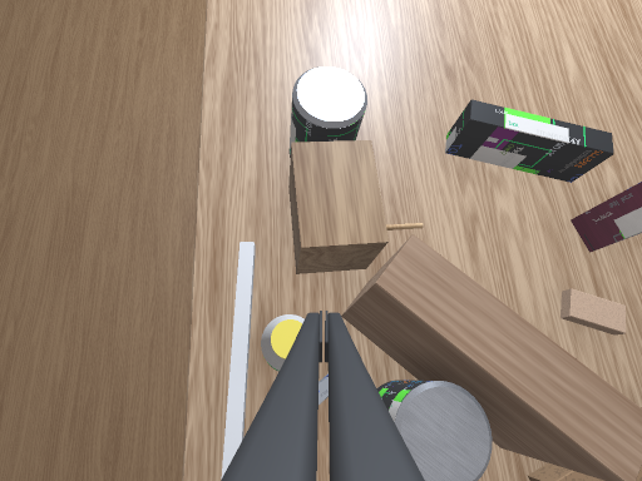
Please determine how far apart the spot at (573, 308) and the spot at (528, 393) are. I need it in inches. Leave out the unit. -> 8.8
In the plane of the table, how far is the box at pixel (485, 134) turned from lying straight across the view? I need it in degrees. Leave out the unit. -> 11
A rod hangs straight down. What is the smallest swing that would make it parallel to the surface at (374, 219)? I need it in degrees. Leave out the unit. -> 90
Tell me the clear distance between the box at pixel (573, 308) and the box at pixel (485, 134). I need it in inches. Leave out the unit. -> 6.0
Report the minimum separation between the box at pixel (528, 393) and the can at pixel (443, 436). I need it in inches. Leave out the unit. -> 0.2
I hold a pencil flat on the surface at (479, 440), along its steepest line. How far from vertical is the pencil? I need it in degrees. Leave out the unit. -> 90
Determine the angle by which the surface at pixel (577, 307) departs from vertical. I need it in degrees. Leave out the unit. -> 88
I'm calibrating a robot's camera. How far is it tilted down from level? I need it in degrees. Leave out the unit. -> 69
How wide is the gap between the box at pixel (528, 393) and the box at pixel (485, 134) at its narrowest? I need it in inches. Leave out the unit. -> 8.0
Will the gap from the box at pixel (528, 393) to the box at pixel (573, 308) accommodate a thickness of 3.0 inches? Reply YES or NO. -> YES
